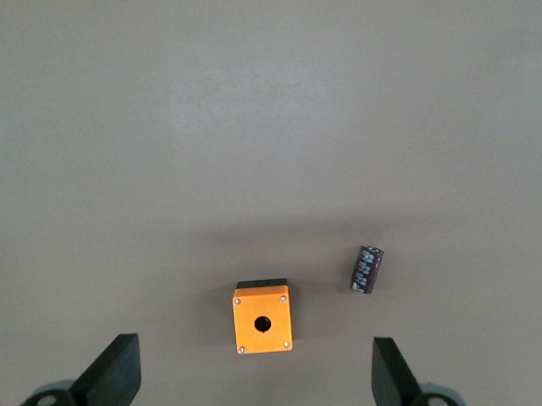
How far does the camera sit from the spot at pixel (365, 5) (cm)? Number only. 51.3
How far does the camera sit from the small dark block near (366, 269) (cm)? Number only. 53.7
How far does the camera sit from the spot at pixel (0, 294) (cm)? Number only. 57.4
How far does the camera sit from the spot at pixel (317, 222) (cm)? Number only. 55.4
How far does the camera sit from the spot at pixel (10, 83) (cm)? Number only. 53.3
